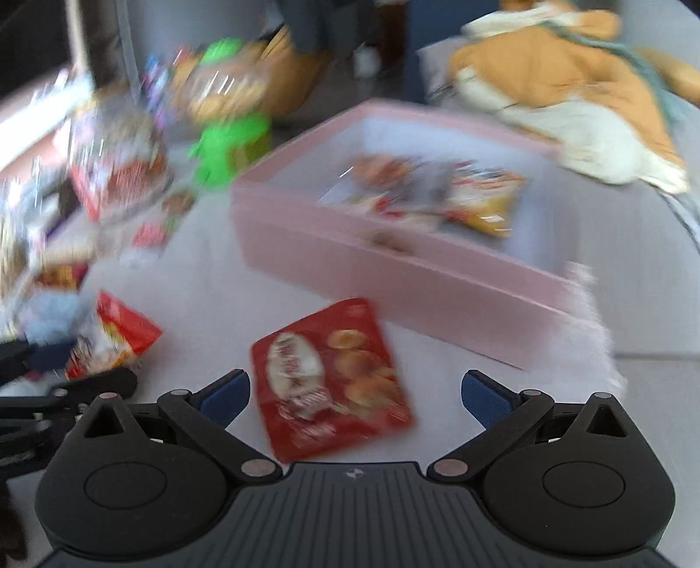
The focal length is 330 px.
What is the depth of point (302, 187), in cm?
25.3
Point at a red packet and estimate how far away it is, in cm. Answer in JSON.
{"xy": [333, 380], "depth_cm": 15.1}
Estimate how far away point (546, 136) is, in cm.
55.3
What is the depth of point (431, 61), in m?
1.029
